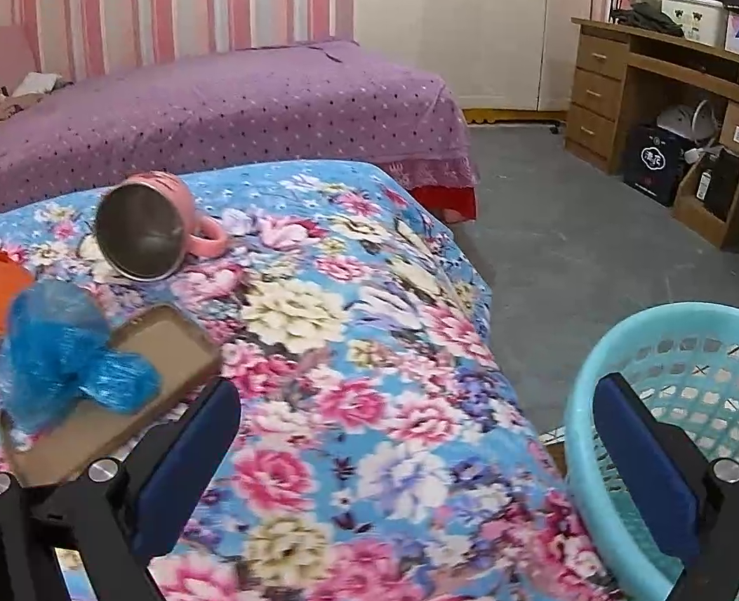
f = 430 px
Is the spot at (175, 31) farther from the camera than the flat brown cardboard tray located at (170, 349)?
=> Yes.
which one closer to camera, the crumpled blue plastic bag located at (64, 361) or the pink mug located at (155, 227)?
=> The crumpled blue plastic bag.
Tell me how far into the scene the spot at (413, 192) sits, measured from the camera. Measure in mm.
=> 1087 millimetres.
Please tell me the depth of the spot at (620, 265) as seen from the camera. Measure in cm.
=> 118.7 centimetres.
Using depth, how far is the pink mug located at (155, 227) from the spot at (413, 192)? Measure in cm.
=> 84.7 centimetres.
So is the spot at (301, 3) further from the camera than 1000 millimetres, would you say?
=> Yes.
